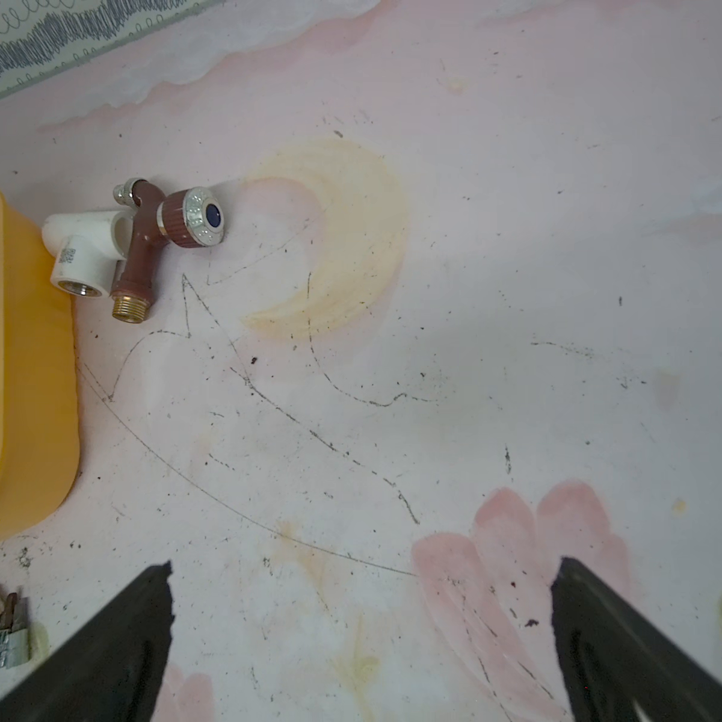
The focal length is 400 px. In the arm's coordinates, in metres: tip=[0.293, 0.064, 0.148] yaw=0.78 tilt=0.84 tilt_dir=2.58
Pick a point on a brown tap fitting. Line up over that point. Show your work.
Brown tap fitting: pixel (180, 219)
Spot straight below the gripper: (418, 541)
Error right in the image ≈ -0.149 m
Error up in the image ≈ 0.187 m
Image right, in the arm's axes = (cos(yaw), sin(yaw)) = (cos(0.78), sin(0.78)) = (0.711, 0.703)
Image up, in the arm's axes = (-sin(yaw), cos(yaw)) = (-0.703, 0.711)
Move = error right * image right + error up * image up = -0.149 * (0.711, 0.703) + 0.187 * (-0.703, 0.711) = (-0.237, 0.028) m
Goal = tip + move = (0.293, 0.064) + (-0.237, 0.028) = (0.056, 0.092) m
Length of the move = sqrt((-0.237)^2 + 0.028^2) = 0.239 m
Lined up before moving (within 0.02 m)? 0.239 >= 0.02, so no
